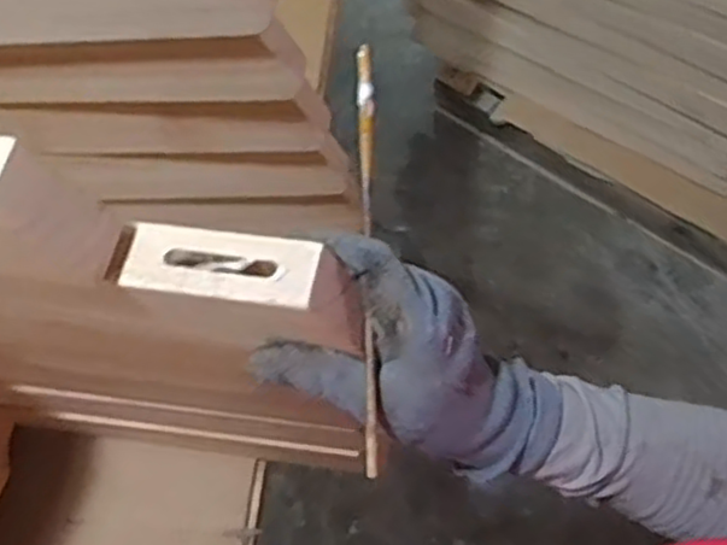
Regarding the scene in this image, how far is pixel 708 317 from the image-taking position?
63.19 inches

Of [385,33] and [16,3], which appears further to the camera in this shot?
[385,33]

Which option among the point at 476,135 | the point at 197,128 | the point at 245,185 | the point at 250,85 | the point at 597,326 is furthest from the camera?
the point at 476,135

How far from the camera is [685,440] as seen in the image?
40.9cm

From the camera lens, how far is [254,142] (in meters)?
0.590

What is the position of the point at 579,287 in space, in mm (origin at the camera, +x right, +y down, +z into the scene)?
(423, 30, 1601)

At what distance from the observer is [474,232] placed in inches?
67.80

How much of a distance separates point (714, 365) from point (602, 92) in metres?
0.565

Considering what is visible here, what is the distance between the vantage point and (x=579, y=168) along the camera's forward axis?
1.660 metres

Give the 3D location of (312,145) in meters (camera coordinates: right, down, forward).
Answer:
(-0.036, -0.091, 0.584)

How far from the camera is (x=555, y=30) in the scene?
1506 mm

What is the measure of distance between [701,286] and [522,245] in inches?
14.28

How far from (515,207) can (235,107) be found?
127.9cm

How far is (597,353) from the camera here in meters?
1.548

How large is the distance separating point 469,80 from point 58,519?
132.4cm

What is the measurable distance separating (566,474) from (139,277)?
22.3 centimetres

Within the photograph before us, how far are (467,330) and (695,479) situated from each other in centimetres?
14.7

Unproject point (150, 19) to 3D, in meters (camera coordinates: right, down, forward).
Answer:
(-0.124, -0.147, 0.477)

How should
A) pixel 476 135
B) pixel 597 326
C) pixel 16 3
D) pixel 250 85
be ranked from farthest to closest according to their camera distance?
1. pixel 476 135
2. pixel 597 326
3. pixel 250 85
4. pixel 16 3

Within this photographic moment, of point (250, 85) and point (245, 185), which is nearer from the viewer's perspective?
point (250, 85)

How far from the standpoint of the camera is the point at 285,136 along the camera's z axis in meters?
0.580

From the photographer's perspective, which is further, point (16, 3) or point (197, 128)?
point (197, 128)

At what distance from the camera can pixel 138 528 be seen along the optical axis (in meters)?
0.660
